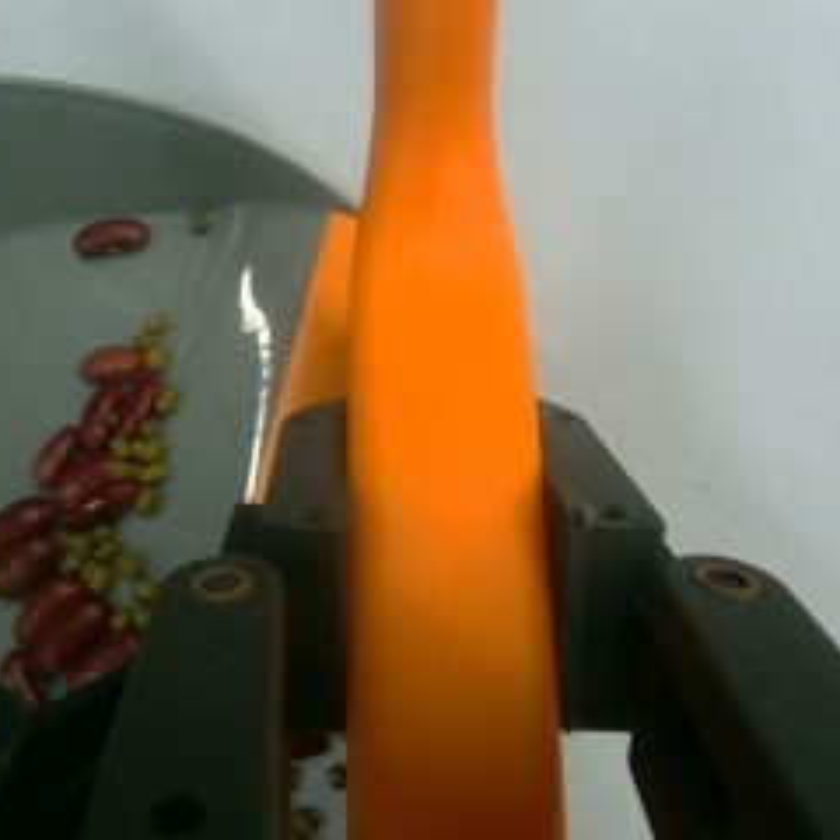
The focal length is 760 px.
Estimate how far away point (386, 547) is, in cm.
8.2
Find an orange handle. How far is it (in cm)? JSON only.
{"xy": [456, 736], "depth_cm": 7.5}
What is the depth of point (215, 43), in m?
0.191
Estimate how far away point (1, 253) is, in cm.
17.1
